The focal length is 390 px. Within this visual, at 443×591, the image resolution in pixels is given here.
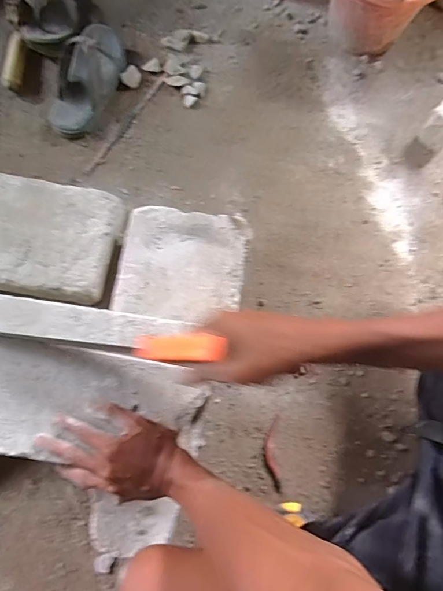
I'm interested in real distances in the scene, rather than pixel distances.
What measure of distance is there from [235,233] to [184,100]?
380mm

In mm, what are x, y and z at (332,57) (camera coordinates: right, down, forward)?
(257, -553, 901)

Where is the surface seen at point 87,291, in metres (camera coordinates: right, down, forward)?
(-0.222, -0.007, 0.640)

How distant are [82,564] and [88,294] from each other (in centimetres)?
41.0

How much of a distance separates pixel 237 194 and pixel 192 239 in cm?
18.8

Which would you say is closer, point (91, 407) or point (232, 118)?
point (91, 407)

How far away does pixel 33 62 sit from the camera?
871 millimetres

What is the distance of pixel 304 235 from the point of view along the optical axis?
769 mm

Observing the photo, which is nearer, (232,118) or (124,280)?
(124,280)

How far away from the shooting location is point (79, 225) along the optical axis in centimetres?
66.1

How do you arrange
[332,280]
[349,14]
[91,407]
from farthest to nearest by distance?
1. [349,14]
2. [332,280]
3. [91,407]

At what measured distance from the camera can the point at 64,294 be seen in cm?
65.3

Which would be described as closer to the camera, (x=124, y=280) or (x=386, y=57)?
(x=124, y=280)

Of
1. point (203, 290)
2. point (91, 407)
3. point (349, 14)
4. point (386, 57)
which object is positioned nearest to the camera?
point (91, 407)

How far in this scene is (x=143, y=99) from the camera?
85.2 cm

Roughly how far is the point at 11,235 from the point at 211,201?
1.205 ft

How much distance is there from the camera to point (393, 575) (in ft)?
1.181

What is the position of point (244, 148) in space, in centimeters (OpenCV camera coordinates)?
(4.8, -31.1, 81.9)

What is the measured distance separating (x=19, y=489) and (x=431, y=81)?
1170 mm

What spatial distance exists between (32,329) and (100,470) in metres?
0.207

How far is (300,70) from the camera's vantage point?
2.943ft

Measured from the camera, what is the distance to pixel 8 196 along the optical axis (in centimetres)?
67.5

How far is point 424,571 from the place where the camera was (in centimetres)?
36.0
